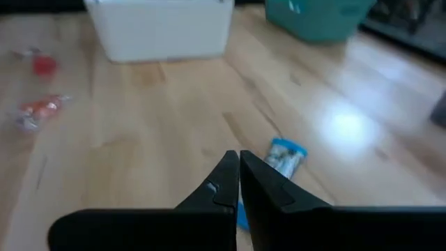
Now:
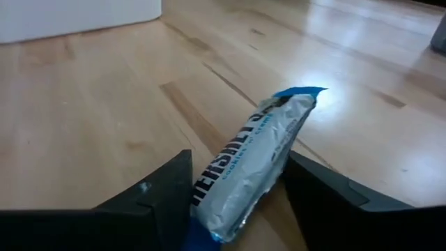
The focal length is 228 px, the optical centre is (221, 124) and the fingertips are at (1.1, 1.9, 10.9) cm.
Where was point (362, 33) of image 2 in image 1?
[384, 95]
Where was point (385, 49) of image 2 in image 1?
[394, 113]
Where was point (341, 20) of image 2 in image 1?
[367, 78]
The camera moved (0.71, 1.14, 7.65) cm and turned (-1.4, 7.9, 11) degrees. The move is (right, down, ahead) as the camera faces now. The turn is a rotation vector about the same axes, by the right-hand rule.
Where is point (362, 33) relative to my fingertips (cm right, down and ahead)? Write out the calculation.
In image 1: (384, 95)
Lens distortion: small
Without the rotation = (384, 95) rotated by (1.4, -7.9, -11) degrees = (333, 66)
Shift in y = 66 − 33 = 33 px
Pixels from centre = 66 − 124 = -58 px
Depth = (focal length × move down − pixels from centre × move ahead) / shift = (228 × 1.14 − (-58) × 7.65) / 33 = (259.92 − (-443.7)) / 33 = 703.62 / 33 = 21.3 cm
Right of the camera ≈ 13.4 cm
Down from the camera ≈ -8.6 cm
From the fingertips = (right, down, depth) − fingertips = (13.4, -8.6, 21.3) − (1.1, 1.9, 10.9) = (12.3, -10.5, 10.4) cm
Between the fingers? no
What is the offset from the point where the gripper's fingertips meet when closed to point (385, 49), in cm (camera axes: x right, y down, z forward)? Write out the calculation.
In image 1: (394, 113)
Lens distortion: small
Without the rotation = (394, 113) rotated by (1.4, -7.9, -11) degrees = (344, 81)
Shift in x = 344 − 385 = -41 px
Pixels from centre = 344 − 221 = 123 px
Depth = (focal length × move right − pixels from centre × move ahead) / shift = (228 × 0.71 − 123 × 7.65) / (-41) = (161.88 − 940.95) / (-41) = -779.07 / (-41) = 19.0 cm
Right of the camera = (x − centre x) × depth / focal length = (385 − 221) × 19.0 / 228 = 13.7 cm
Down from the camera = (y − centre y) × depth / focal length = (49 − 124) × 19.0 / 228 = -6.2 cm
From the fingertips = (right, down, depth) − fingertips = (13.7, -6.2, 19.0) − (1.1, 1.9, 10.9) = (12.6, -8.1, 8.1) cm
Between the fingers? no
